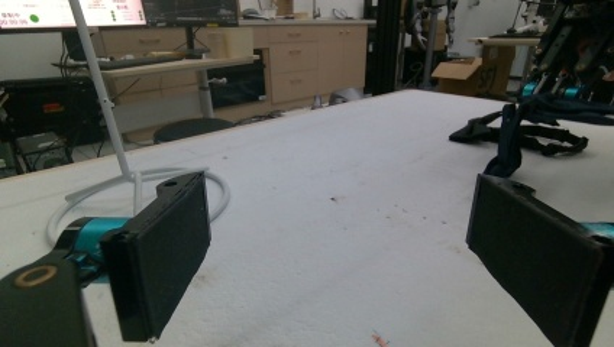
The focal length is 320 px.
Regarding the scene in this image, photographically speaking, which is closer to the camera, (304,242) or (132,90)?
(304,242)

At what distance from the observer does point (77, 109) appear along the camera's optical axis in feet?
7.380

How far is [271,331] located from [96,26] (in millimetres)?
1714

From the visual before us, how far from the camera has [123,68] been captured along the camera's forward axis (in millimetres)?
1264

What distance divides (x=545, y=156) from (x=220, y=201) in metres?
0.349

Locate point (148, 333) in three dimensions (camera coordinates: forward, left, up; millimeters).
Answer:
(63, 32, -32)

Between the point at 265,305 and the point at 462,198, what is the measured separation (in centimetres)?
18.9

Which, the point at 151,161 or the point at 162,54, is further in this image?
the point at 162,54

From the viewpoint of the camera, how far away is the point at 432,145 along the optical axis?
38.6 centimetres

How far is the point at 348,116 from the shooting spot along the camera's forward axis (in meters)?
0.514

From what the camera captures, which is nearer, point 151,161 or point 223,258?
point 223,258

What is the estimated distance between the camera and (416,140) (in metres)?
0.402

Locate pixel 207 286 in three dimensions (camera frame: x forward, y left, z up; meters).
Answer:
(0.183, 0.058, -0.066)

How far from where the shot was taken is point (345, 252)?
20.8 cm

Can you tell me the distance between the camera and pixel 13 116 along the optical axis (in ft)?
6.708

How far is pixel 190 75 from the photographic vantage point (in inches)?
75.65

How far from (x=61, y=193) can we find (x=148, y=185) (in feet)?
0.263
